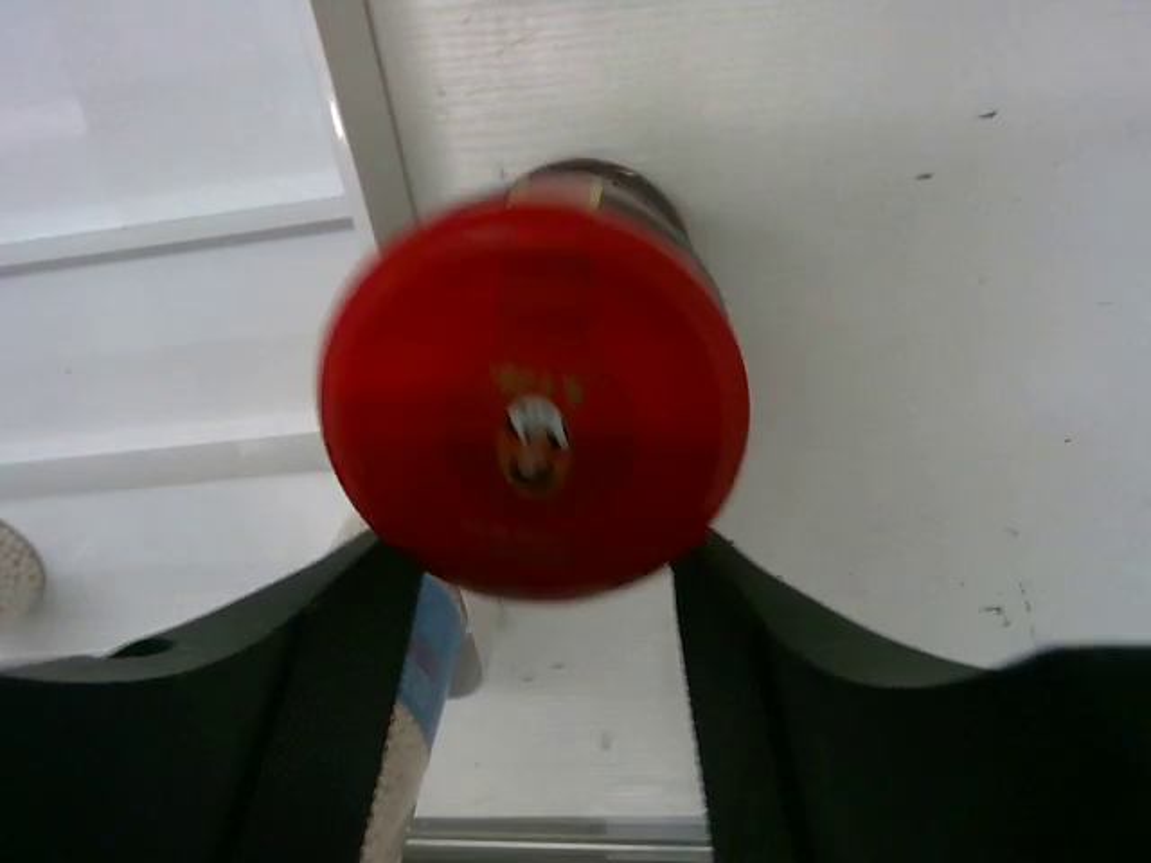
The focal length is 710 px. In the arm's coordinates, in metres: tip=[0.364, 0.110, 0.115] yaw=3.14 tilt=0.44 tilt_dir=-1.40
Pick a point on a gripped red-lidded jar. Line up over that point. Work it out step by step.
Gripped red-lidded jar: pixel (533, 382)
Where the gripper would land: (546, 520)
Gap right in the image ~ 0.003 m
Gap up in the image ~ 0.044 m
Image right, in the arm's axes = (cos(yaw), sin(yaw)) = (cos(3.14), sin(3.14)) = (-1.000, 0.002)
Image up, in the arm's axes = (-sin(yaw), cos(yaw)) = (-0.002, -1.000)
Move = gap right * image right + gap up * image up = 0.003 * (-1.000, 0.002) + 0.044 * (-0.002, -1.000) = (-0.003, -0.044) m
New position = tip + move = (0.364, 0.110) + (-0.003, -0.044) = (0.361, 0.066) m
Length of the move = sqrt((-0.003)**2 + (-0.044)**2) = 0.044 m
Already lined up (within 0.02 m)? 0.044 >= 0.02, so no
